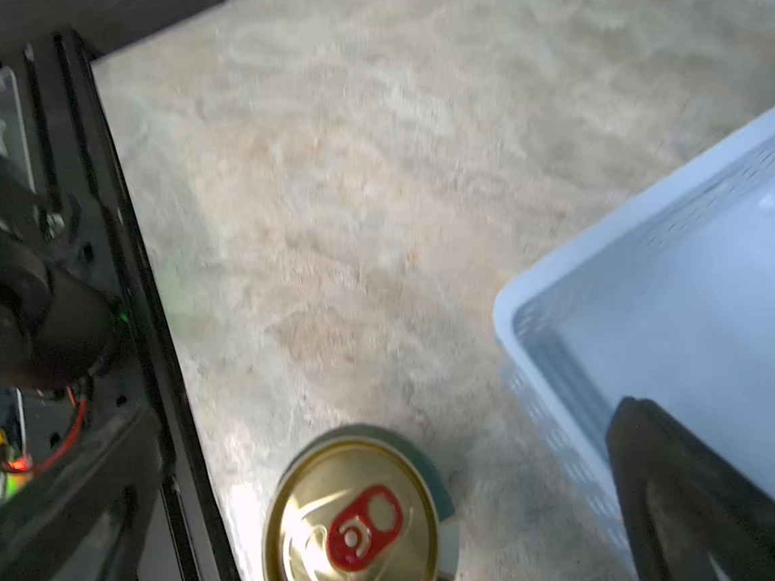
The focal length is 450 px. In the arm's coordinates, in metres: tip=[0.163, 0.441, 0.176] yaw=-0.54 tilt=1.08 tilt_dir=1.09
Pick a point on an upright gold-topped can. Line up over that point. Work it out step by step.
Upright gold-topped can: pixel (354, 544)
Spot straight below the gripper: (402, 534)
Gap right in the image ~ -0.018 m
Gap up in the image ~ -0.004 m
Image right, in the arm's axes = (cos(yaw), sin(yaw)) = (cos(-0.54), sin(-0.54)) = (0.858, -0.514)
Image up, in the arm's axes = (-sin(yaw), cos(yaw)) = (0.514, 0.858)
Move = gap right * image right + gap up * image up = -0.018 * (0.858, -0.514) + (-0.004) * (0.514, 0.858) = (-0.017, 0.006) m
Target = tip + move = (0.163, 0.441) + (-0.017, 0.006) = (0.146, 0.447) m
Distance to move = sqrt((-0.017)**2 + 0.006**2) = 0.018 m
Lined up before the move (within 0.02 m)? 0.018 < 0.02, so yes
